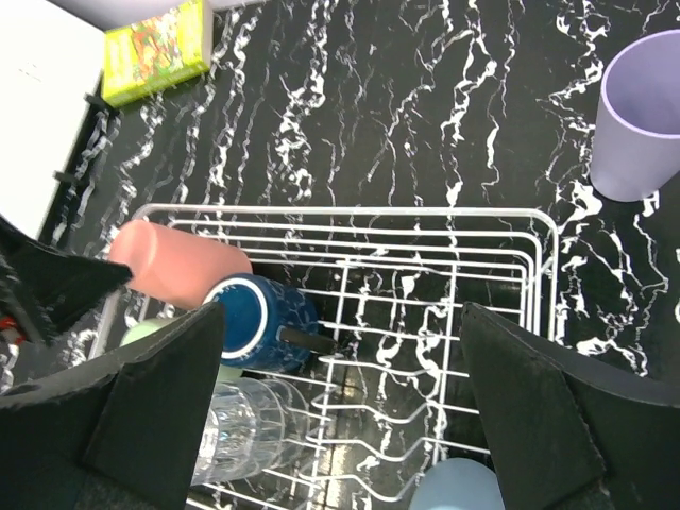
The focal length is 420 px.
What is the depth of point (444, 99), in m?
0.486
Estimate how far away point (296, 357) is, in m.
0.394
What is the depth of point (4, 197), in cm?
61.0
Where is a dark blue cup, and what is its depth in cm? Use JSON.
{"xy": [272, 335], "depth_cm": 35.1}
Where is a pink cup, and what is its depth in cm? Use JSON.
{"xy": [175, 266], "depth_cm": 37.8}
